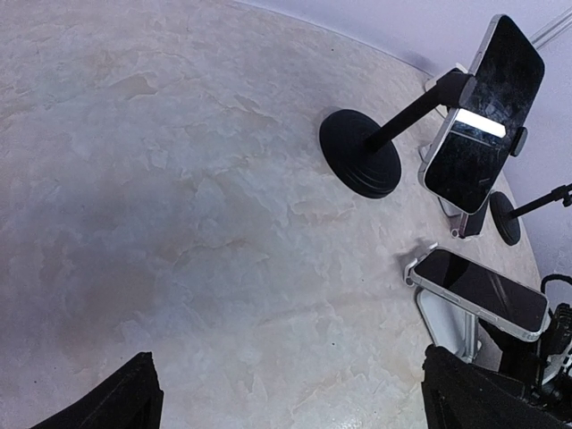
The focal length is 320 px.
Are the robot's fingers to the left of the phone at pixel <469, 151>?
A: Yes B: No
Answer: A
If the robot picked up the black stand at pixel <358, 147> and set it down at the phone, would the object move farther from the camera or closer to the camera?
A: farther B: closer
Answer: B
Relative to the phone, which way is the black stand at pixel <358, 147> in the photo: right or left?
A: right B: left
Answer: B
